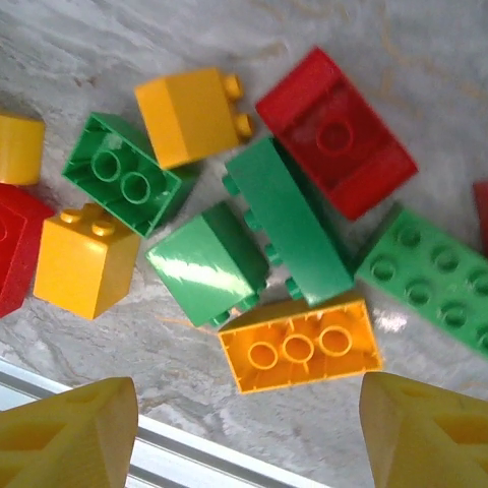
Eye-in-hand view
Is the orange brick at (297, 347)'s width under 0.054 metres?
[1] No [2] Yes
2
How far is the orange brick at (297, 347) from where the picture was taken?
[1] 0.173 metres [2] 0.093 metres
1
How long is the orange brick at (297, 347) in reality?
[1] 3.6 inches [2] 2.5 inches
2
